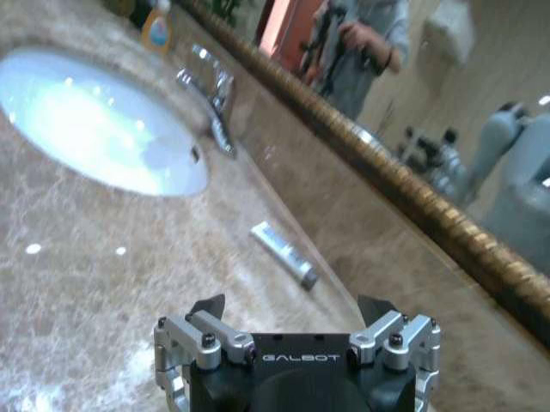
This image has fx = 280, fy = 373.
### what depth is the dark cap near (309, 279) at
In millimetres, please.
410 millimeters

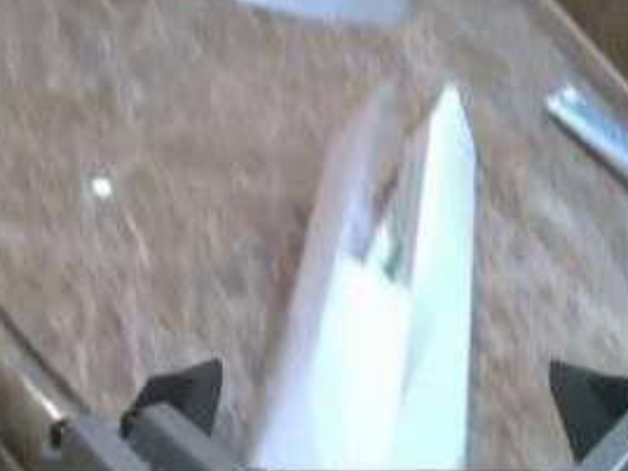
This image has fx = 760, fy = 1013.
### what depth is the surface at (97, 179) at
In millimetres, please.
286 millimeters

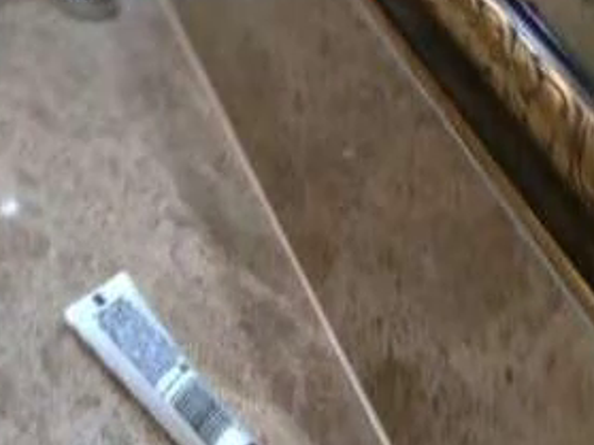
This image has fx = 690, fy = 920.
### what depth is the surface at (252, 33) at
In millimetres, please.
458 millimeters

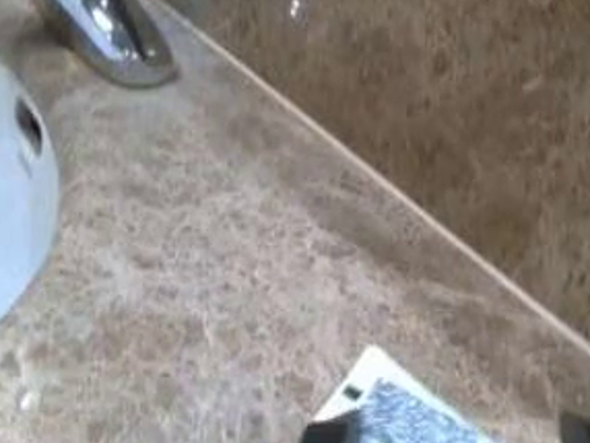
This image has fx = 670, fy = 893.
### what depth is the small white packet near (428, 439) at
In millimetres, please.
225 millimeters

